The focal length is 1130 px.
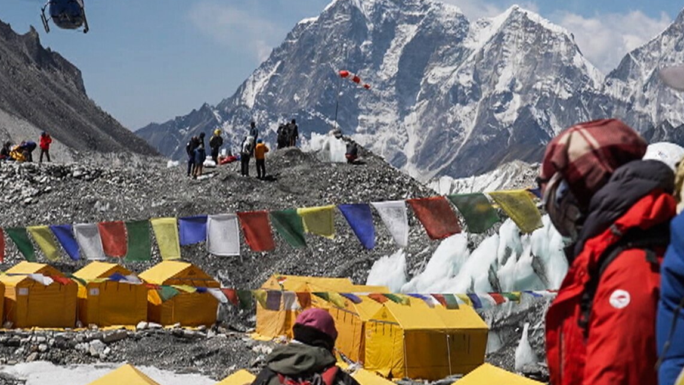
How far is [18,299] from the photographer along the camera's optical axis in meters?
21.5

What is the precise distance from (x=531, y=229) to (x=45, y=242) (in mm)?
8392

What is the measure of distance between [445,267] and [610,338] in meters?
21.0

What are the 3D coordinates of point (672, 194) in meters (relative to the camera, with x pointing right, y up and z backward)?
(0.71, -0.01, -2.47)

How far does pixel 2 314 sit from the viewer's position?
21493mm

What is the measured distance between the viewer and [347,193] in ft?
111

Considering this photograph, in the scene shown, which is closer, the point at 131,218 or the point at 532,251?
the point at 532,251

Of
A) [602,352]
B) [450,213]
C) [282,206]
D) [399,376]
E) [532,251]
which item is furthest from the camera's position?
[282,206]

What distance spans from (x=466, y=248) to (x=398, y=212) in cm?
1060

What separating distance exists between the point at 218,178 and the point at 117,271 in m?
12.8

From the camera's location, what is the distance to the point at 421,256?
25.7 metres

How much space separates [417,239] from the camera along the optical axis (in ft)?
92.0

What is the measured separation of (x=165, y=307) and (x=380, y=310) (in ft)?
20.7

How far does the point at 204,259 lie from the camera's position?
2995 centimetres

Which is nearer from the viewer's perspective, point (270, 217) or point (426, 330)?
point (270, 217)

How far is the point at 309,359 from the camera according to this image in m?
4.14

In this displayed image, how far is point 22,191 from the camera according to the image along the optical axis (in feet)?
119

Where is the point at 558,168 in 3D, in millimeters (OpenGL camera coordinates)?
(513, 56, -2712)

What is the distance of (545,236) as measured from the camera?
68.6 feet

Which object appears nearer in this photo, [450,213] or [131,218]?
[450,213]

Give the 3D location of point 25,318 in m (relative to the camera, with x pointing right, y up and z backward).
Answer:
(-6.08, -2.42, -21.57)

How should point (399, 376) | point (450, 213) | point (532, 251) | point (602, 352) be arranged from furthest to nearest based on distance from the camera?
point (532, 251) → point (399, 376) → point (450, 213) → point (602, 352)

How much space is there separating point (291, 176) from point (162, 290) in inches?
532
